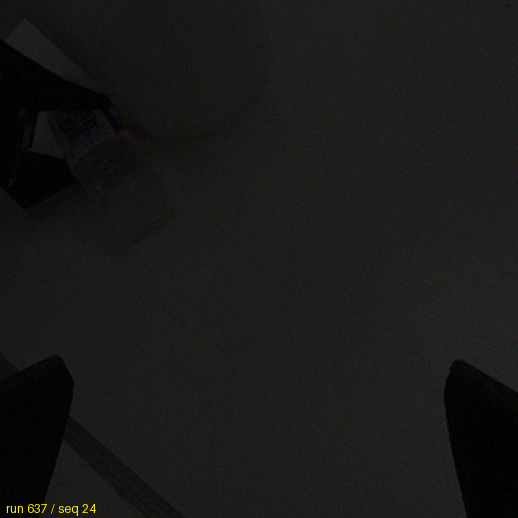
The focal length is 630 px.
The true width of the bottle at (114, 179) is 6.4 cm.
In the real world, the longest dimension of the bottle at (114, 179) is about 12.6 cm.
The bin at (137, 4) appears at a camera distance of 44.2 cm.
